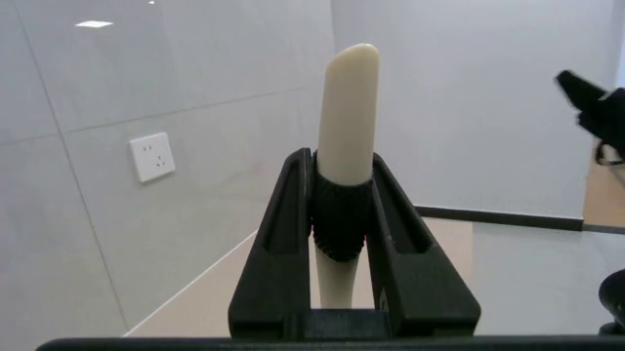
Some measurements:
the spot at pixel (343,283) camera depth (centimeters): 11.1
